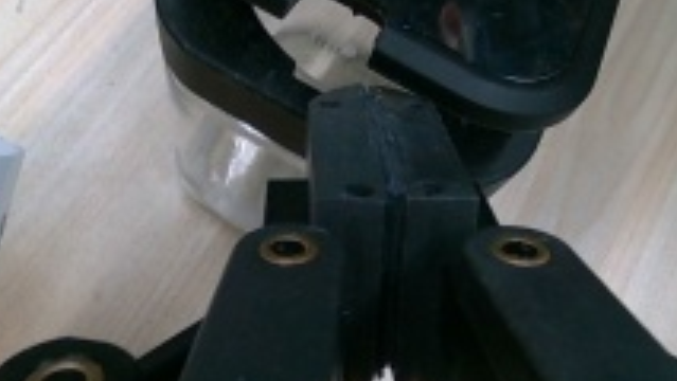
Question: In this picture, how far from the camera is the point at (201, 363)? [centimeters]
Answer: 5.9 cm

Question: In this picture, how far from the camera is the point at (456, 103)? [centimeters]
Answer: 10.5 cm

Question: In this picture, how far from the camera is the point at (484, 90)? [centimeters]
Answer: 10.7 cm

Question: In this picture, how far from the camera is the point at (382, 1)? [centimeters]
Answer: 11.1 cm

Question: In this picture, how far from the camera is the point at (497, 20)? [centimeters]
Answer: 11.5 cm

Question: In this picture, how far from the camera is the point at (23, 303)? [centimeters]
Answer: 17.4 cm

